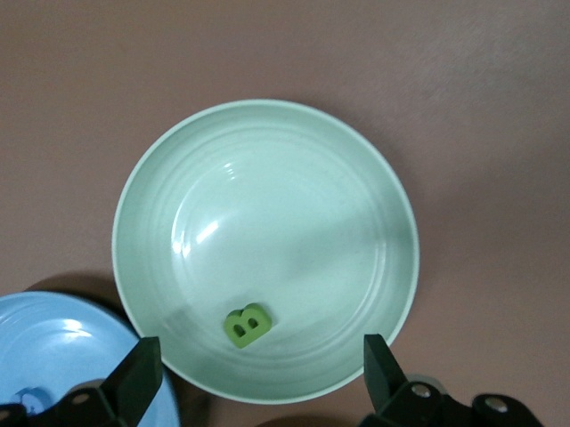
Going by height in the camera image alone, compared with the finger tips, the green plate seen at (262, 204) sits higher.
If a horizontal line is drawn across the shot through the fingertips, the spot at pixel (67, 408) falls below it.
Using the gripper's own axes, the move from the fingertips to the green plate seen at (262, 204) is 5 mm to the left, 58 mm up and 82 mm forward.
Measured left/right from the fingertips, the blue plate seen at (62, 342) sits 166 mm to the left.
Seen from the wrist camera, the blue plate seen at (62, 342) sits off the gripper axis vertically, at 54 mm down.
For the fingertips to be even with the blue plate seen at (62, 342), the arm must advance 102 mm.
